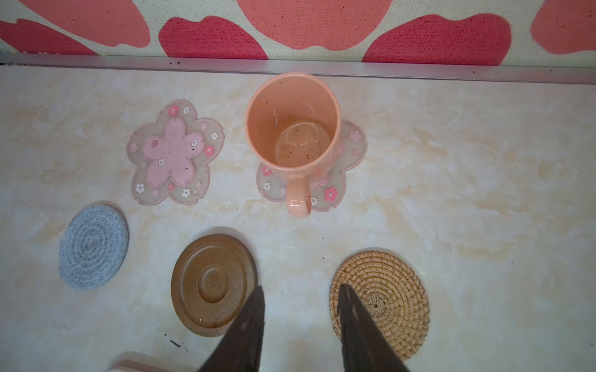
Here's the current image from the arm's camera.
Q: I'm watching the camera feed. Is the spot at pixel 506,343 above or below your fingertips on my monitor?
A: below
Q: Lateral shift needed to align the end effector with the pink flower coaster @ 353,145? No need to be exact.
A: right 73 mm
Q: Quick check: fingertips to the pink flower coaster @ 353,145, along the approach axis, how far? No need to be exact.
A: 202 mm
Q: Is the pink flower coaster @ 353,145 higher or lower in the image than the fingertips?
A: higher
